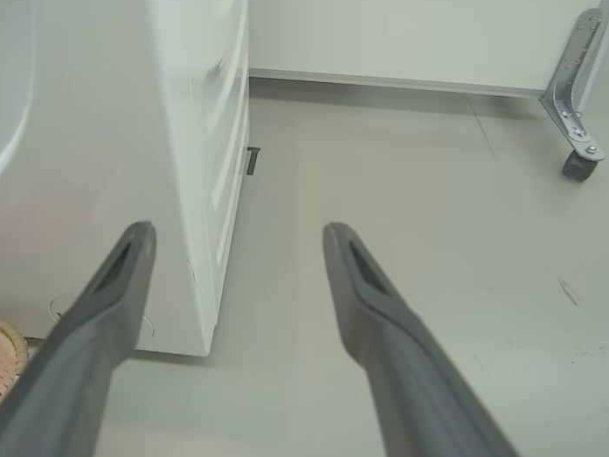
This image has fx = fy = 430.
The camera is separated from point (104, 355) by 2.7 inches.
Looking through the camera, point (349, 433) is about 18.1 inches away.
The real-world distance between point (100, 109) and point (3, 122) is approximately 3.3 inches.
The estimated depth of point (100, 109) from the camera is 8.9 inches.
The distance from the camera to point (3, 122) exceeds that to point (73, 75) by 1.4 inches.
